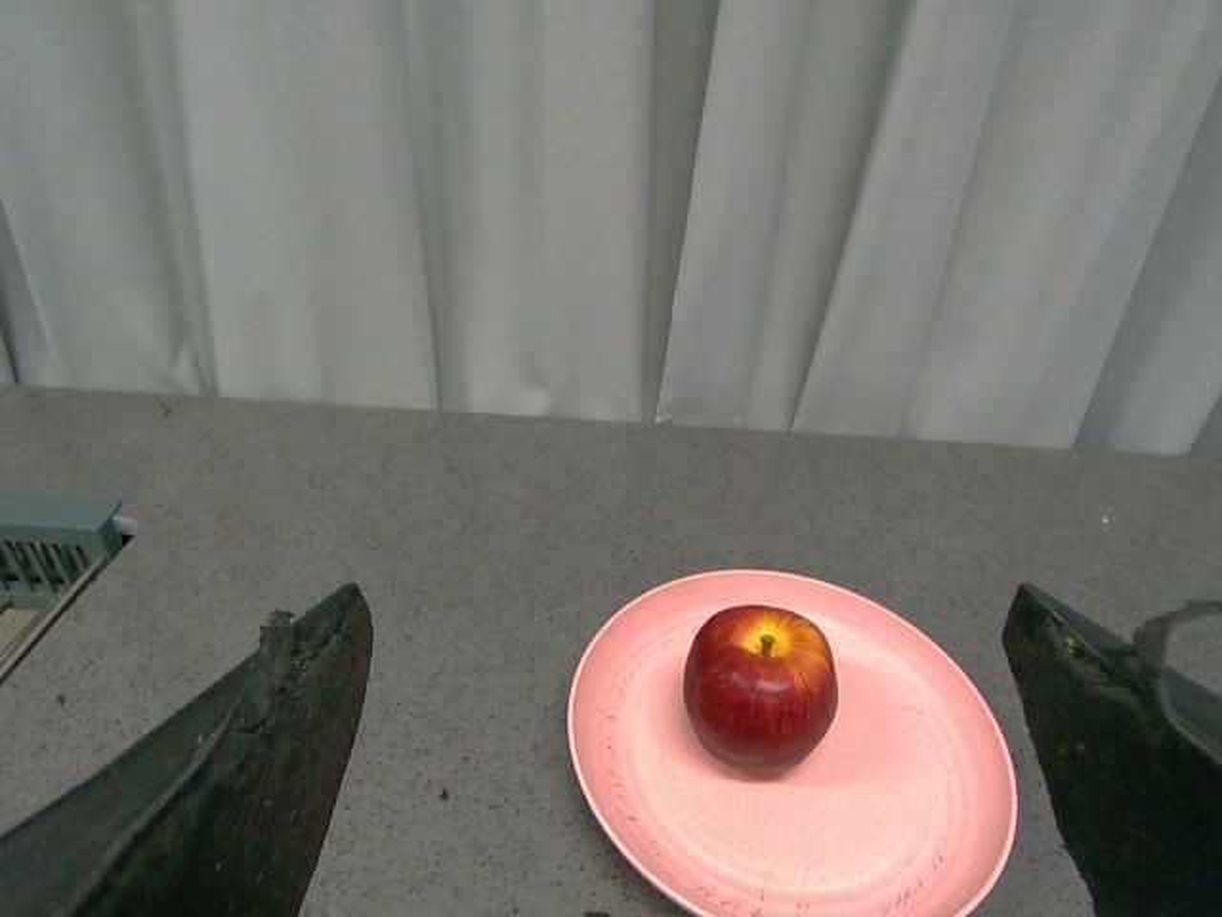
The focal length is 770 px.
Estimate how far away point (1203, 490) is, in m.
0.67
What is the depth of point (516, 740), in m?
0.41
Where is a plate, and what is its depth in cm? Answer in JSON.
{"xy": [898, 805], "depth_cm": 38.2}
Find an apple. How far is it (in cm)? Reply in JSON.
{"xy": [762, 684], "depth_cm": 35.5}
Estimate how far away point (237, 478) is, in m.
0.60
